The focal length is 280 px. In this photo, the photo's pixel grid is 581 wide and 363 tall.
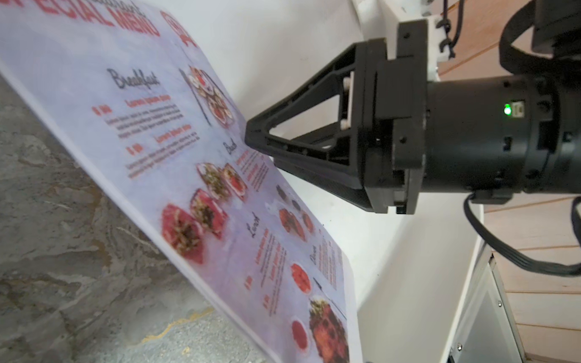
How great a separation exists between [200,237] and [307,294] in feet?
0.23

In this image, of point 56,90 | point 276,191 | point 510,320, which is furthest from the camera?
point 510,320

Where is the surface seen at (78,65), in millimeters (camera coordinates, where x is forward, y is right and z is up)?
(99, -63, 32)

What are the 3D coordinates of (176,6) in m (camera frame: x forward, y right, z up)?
(0.197, -0.068, 0.099)

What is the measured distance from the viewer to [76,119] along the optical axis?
8.6 cm

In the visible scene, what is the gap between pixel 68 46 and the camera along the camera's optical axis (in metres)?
0.10

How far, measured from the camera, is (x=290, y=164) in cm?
17.4

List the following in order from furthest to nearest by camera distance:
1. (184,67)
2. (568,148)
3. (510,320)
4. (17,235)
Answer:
(510,320) > (184,67) > (17,235) > (568,148)

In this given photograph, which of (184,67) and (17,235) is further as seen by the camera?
(184,67)

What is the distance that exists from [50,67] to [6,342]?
0.361 ft

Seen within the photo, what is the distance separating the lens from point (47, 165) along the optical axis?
14.7 cm

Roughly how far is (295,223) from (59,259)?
4.59 inches

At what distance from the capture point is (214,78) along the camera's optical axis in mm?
192

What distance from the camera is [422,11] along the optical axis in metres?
0.18

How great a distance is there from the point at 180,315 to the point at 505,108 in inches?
7.65

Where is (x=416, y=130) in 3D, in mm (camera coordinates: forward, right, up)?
(118, 54, 20)

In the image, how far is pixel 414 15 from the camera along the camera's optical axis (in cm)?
17.8

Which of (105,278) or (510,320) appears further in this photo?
(510,320)

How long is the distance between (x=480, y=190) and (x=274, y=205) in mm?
112

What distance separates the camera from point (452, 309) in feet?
0.66

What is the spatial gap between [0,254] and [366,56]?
0.18 m

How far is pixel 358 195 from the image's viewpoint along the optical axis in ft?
0.50
